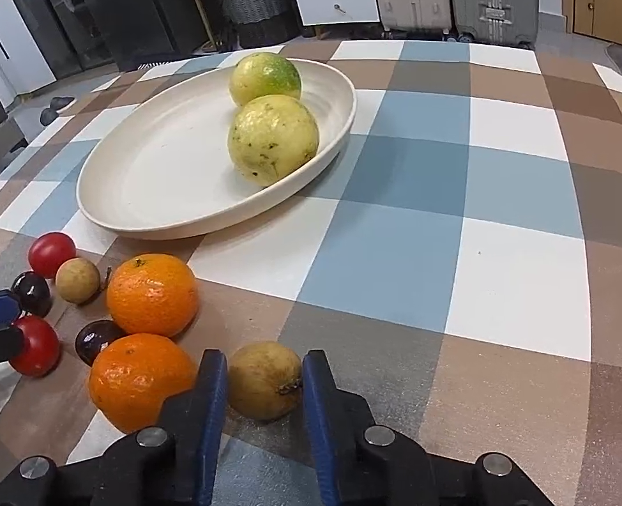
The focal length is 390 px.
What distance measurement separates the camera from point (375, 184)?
21.7 centimetres

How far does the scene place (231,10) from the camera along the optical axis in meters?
1.649

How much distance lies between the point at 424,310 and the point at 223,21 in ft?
7.069

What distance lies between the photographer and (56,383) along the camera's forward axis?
16.7cm

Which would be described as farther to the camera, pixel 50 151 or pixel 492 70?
pixel 50 151

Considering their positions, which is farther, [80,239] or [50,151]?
[50,151]

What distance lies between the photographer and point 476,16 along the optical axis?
123.6 centimetres

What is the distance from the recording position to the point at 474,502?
63 mm

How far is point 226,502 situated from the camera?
0.120m

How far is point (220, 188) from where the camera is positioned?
0.239m

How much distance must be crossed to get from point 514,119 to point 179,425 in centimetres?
26.9

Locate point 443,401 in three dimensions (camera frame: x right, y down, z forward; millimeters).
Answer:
(51, 54, 134)

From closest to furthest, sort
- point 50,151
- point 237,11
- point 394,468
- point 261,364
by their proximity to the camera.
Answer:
point 394,468 < point 261,364 < point 50,151 < point 237,11

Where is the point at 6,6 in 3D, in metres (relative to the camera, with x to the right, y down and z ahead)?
(-2.248, -1.969, 1.862)

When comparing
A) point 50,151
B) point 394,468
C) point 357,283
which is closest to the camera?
point 394,468

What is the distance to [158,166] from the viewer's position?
0.896 feet

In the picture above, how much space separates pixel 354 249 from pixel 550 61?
298 millimetres

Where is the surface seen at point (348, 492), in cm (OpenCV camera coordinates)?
(0.8, 4.6, 6.5)

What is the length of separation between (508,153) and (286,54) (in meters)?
0.265

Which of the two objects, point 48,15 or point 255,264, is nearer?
point 255,264

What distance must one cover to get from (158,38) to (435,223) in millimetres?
2204

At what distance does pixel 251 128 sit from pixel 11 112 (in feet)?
12.095

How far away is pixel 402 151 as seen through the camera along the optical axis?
232mm
